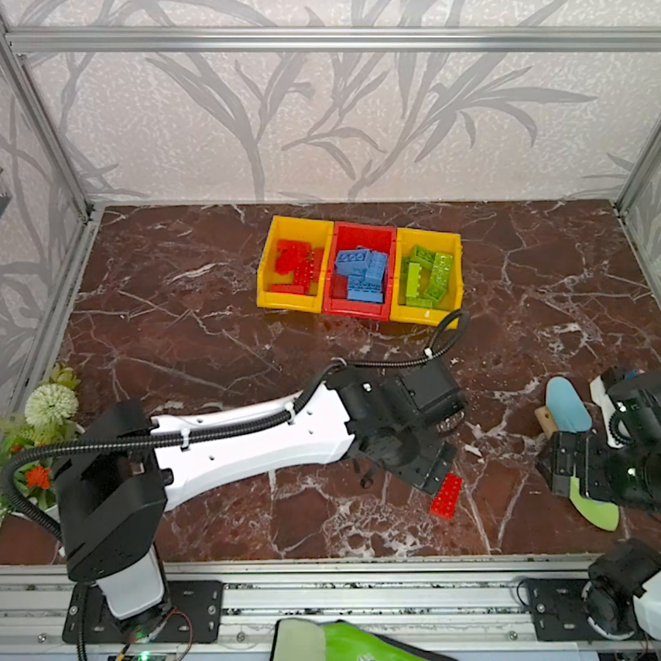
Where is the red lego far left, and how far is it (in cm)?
(308, 273), 108.5 cm
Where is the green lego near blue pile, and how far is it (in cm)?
(441, 269), 109.0 cm
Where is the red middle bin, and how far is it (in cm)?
(346, 236), 111.2 cm
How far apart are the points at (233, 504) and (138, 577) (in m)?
0.28
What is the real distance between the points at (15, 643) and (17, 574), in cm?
8.6
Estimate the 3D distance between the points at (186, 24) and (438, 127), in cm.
50.6
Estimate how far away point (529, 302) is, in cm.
107.3
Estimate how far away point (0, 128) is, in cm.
98.4
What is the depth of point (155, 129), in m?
1.12
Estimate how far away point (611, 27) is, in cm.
97.1
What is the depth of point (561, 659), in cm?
72.1
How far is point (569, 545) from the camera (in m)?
0.81
